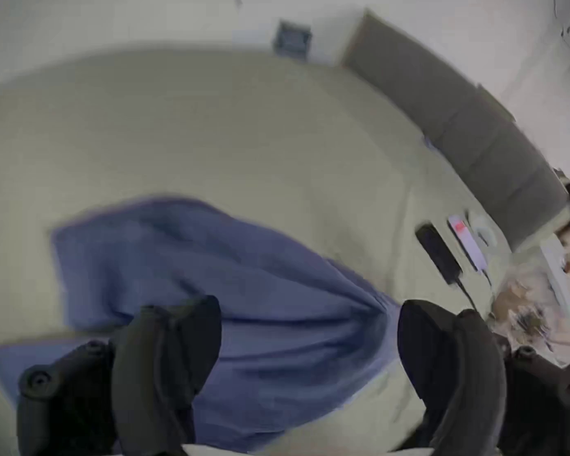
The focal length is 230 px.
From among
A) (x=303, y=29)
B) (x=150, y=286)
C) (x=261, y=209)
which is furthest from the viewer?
(x=303, y=29)

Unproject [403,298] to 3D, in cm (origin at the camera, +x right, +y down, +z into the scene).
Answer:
(19.1, 12.2, 33.9)

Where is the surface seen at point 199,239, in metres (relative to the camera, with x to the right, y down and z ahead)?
(-0.106, 0.015, 0.277)

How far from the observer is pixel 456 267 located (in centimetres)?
42.3

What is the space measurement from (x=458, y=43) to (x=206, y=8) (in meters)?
1.777

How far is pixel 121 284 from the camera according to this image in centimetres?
23.5

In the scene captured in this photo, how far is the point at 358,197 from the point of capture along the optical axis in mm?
428

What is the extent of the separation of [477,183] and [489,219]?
13.4cm

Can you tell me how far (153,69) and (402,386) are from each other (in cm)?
84.0

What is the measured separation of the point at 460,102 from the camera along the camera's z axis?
1.827 ft

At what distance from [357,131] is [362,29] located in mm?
722

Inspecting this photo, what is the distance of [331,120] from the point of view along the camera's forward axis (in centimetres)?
55.0

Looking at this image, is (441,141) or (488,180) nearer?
(488,180)

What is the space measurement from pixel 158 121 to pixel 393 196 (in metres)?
0.503

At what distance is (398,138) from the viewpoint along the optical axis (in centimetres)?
61.0

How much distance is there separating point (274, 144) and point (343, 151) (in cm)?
16.6

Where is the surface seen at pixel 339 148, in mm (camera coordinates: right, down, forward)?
(122, -179, 492)

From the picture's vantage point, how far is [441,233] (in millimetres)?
461

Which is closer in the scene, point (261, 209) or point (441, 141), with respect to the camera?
point (261, 209)

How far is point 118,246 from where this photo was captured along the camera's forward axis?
0.238m

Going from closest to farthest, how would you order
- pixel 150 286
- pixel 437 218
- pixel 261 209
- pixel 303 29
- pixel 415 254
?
1. pixel 150 286
2. pixel 261 209
3. pixel 415 254
4. pixel 437 218
5. pixel 303 29

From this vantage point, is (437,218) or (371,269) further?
(437,218)

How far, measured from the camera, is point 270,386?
218 mm
